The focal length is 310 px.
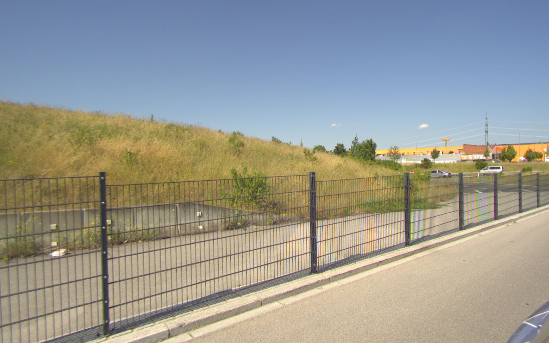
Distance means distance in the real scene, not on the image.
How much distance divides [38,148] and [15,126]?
2479 mm

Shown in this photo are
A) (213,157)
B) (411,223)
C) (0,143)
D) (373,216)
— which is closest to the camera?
(411,223)

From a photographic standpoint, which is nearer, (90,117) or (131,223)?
(131,223)

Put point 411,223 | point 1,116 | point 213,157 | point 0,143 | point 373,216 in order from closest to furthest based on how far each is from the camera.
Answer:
point 411,223, point 373,216, point 0,143, point 1,116, point 213,157

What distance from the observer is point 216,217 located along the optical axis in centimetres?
868

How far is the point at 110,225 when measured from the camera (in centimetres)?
705

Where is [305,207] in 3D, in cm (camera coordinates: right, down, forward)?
(112, 124, 1133)

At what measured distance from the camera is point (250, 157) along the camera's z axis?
20.8m

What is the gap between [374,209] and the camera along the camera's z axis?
42.4ft

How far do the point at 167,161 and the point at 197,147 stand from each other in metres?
3.77

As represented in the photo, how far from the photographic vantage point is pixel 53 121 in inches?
617

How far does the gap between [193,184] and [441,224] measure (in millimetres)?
9150

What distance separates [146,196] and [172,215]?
402 cm

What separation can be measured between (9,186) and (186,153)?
790cm

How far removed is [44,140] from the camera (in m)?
12.1

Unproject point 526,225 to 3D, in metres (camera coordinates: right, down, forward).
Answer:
(6.73, 1.38, 8.28)

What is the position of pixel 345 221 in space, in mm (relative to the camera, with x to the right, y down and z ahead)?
(2266, 1520, 9983)

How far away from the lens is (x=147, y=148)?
15.9m

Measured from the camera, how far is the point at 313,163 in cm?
2376

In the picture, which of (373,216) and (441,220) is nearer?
(441,220)

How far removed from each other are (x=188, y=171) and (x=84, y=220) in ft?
25.7

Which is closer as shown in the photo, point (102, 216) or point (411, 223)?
point (102, 216)

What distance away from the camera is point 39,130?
14607 millimetres
